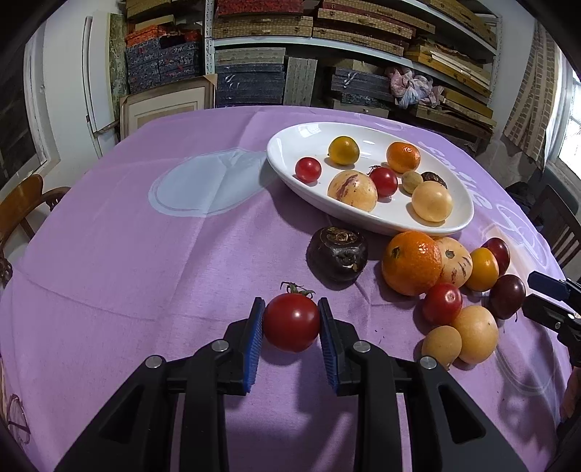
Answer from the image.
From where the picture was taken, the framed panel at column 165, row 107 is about 0.941 m away.
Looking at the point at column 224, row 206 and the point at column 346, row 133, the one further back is the point at column 346, row 133.
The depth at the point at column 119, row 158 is 0.313 m.
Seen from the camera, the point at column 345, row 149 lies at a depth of 0.245 m.
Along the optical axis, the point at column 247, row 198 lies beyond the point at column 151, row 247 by 0.050 m.
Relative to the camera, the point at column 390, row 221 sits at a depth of 0.151 m.
